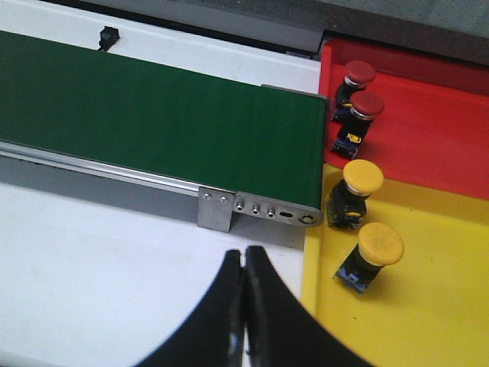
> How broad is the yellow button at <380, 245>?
approximately 1.4 inches
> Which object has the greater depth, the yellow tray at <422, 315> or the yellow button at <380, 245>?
the yellow tray
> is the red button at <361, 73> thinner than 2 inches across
yes
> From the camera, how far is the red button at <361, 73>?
approximately 17.4 inches
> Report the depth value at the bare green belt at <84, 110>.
approximately 14.5 inches
